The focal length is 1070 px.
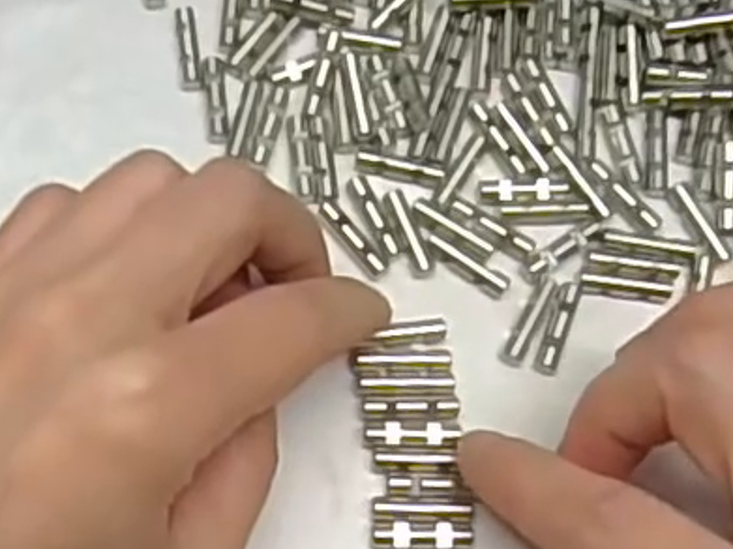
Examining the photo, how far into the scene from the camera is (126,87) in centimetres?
24.3

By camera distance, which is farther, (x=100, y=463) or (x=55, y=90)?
(x=55, y=90)

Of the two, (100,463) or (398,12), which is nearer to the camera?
(100,463)

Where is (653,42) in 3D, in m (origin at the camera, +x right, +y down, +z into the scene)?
(0.066, -0.054, 0.254)

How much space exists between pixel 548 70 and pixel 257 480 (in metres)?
0.121

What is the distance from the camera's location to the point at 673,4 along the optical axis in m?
0.258

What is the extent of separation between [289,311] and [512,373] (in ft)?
0.222

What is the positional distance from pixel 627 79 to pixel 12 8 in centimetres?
14.6

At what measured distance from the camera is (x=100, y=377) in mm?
158

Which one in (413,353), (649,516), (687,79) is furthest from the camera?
(687,79)

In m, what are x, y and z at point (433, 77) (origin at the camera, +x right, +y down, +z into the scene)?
(0.015, -0.046, 0.249)

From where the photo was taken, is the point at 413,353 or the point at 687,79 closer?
the point at 413,353

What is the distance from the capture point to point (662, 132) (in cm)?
25.3

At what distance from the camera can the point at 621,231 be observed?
0.243 metres

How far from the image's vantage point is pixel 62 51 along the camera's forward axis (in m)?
0.245

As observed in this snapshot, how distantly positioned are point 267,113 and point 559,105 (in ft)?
0.221

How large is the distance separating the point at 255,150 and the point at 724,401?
0.372 feet

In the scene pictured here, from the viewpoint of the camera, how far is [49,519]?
155 mm

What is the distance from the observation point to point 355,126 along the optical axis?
0.242 metres

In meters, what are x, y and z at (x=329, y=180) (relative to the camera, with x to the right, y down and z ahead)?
(-0.009, -0.021, 0.238)

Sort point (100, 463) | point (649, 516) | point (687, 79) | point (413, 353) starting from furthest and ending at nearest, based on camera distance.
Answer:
point (687, 79)
point (413, 353)
point (649, 516)
point (100, 463)

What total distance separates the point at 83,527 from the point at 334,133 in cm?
11.6

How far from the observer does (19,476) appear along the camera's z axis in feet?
0.511
